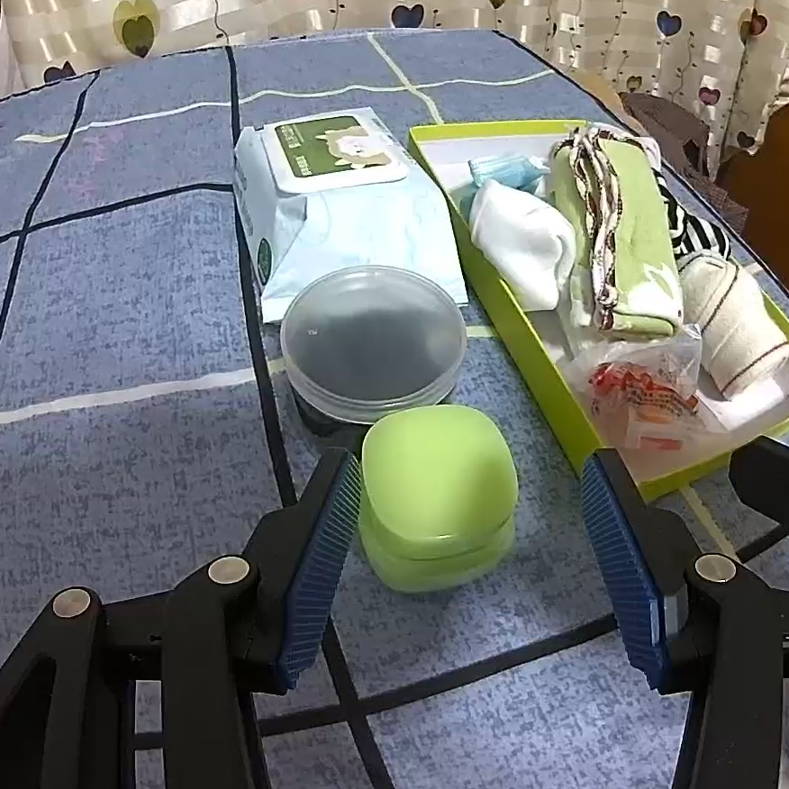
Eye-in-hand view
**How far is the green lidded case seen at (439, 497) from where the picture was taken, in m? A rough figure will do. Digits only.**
0.16

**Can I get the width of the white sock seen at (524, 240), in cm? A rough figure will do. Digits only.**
4

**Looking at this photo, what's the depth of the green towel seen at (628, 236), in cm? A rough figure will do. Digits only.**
26

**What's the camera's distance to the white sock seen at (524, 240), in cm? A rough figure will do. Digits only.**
26

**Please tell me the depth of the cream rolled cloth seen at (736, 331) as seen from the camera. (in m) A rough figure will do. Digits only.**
0.26

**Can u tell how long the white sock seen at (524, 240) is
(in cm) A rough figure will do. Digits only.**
6

